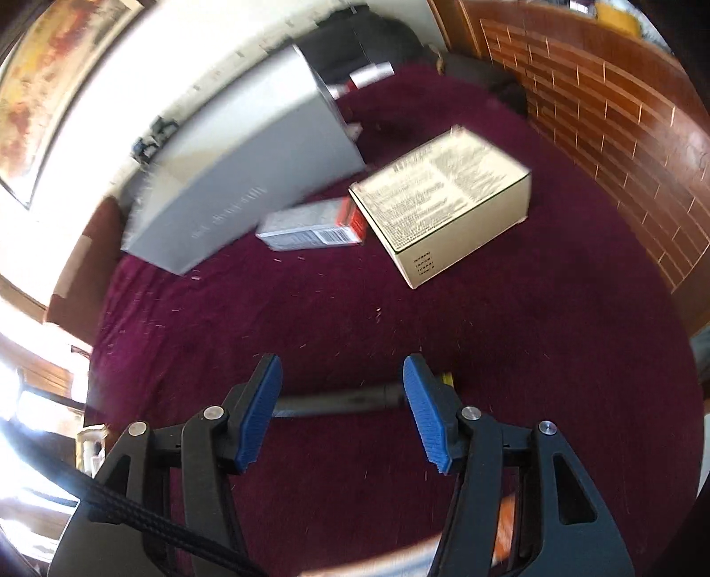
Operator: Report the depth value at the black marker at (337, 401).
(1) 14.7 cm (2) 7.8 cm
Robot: (1) 14.7 cm
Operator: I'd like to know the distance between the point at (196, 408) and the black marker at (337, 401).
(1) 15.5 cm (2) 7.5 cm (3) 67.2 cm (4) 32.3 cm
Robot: (1) 15.5 cm
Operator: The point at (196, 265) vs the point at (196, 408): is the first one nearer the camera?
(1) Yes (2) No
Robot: (2) No
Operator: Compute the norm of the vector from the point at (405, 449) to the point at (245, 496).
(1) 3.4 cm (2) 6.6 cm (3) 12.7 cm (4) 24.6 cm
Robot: (3) 12.7 cm
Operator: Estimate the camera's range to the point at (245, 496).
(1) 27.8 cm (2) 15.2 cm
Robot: (2) 15.2 cm
